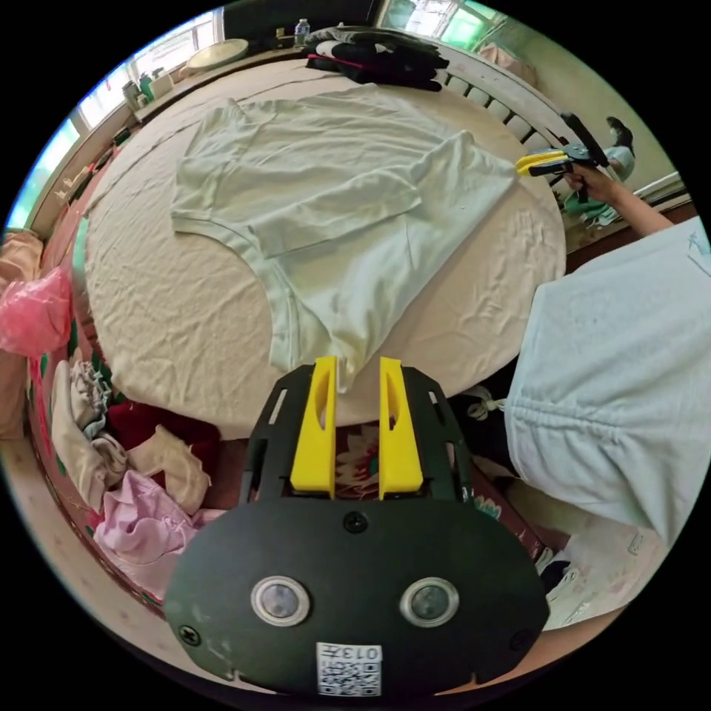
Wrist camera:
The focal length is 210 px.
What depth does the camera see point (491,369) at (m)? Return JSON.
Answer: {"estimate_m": 0.236}
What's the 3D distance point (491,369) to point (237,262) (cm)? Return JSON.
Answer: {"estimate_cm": 32.9}
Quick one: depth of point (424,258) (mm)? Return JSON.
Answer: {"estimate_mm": 203}
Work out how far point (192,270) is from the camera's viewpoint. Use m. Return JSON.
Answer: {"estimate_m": 0.180}
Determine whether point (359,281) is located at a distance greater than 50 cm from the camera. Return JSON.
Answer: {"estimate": false}
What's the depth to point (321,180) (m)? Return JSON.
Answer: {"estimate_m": 0.203}
